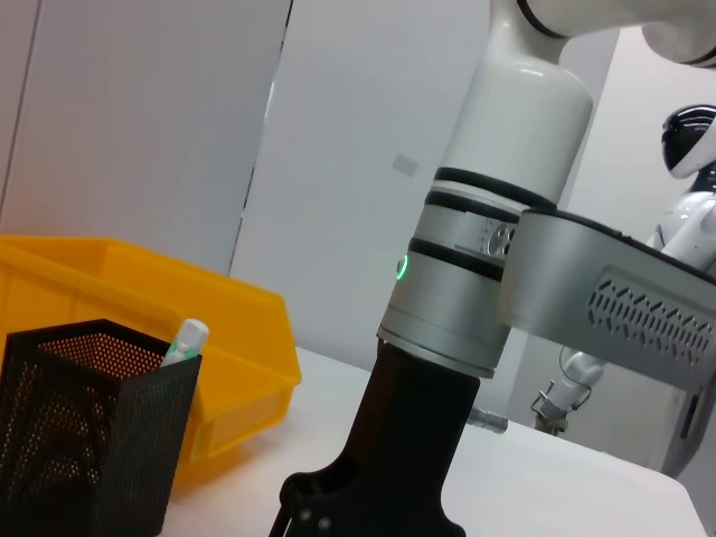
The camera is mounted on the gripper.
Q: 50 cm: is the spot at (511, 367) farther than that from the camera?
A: yes
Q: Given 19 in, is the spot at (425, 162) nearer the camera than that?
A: no
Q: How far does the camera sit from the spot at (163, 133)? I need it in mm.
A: I'd say 693 mm.
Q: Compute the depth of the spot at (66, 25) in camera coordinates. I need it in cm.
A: Around 53.8 cm.
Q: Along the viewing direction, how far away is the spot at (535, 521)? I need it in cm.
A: Roughly 54.9 cm.
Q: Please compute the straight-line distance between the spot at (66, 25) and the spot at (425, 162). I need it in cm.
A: Straight line: 44.3 cm.
